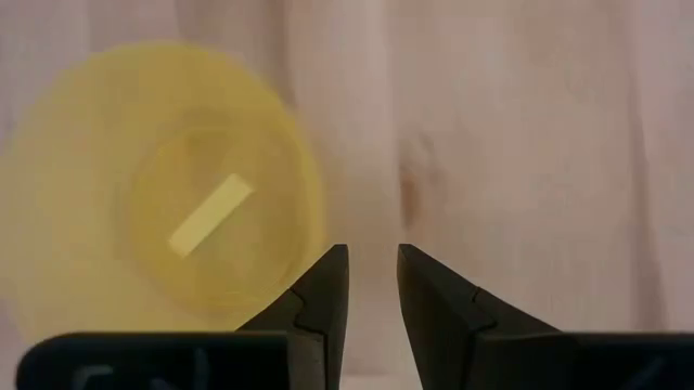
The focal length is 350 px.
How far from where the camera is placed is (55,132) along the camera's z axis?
16.1cm

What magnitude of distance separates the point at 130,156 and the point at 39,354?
0.142m

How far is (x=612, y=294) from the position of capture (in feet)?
0.433

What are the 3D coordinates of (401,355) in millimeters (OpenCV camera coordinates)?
(23, 65, 142)

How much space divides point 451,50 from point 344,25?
0.045m

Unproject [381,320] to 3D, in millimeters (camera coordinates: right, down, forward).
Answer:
(15, 50, 143)

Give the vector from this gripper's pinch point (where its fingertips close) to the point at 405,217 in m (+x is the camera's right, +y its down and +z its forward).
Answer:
(0.014, -0.010, 0.033)

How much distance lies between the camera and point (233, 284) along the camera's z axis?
151 mm

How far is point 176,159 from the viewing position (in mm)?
154

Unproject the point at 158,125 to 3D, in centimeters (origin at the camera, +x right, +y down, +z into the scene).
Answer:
(-8.2, -3.2, 15.5)

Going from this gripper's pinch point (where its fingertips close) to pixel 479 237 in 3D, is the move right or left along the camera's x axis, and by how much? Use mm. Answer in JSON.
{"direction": "right", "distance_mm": 43}

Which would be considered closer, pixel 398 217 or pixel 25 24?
pixel 398 217

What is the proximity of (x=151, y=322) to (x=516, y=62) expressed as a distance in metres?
0.188

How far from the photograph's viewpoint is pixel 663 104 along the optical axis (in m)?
0.130

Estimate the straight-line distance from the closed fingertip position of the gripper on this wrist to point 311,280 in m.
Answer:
0.035

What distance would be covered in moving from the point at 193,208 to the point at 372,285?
0.275 feet

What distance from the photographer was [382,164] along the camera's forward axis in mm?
143

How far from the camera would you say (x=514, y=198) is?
13.7cm

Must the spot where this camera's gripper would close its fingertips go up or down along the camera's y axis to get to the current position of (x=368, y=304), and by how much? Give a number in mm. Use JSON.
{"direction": "down", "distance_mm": 26}

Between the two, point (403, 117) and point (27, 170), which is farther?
point (27, 170)

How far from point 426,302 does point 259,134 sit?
0.333ft

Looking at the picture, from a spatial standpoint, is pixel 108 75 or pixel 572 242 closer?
pixel 572 242

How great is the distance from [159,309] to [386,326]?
9.9 cm

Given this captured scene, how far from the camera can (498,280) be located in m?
0.137

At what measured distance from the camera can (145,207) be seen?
0.510ft
